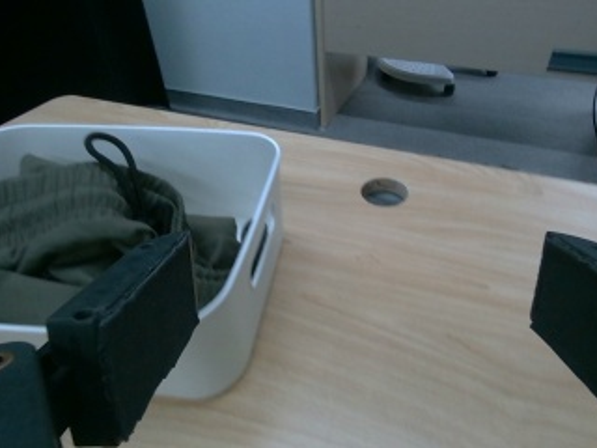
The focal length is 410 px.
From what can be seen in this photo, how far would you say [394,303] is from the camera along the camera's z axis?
320 mm

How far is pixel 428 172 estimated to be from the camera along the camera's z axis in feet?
1.463

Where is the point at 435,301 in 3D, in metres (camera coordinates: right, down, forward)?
(0.110, 0.062, 0.318)

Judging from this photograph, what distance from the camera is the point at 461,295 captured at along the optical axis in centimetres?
31.9

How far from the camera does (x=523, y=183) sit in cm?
42.0

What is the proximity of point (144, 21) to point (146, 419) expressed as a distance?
1.631 metres

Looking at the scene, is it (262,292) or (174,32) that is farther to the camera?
(174,32)

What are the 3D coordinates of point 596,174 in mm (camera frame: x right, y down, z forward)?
(1057, -175, 1357)

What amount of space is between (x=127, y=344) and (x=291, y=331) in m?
0.250

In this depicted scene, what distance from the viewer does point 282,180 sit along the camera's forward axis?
456mm

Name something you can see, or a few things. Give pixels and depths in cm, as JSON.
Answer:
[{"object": "garment", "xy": [36, 252], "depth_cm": 26.8}, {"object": "bin", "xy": [245, 187], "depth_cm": 37.8}]

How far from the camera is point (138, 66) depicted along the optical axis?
1.602 m

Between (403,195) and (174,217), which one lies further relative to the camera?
(403,195)

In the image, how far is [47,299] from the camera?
25.8 centimetres

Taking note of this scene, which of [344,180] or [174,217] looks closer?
[174,217]

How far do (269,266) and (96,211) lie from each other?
12.8cm

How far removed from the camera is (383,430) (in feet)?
0.822

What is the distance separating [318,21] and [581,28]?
0.847 m
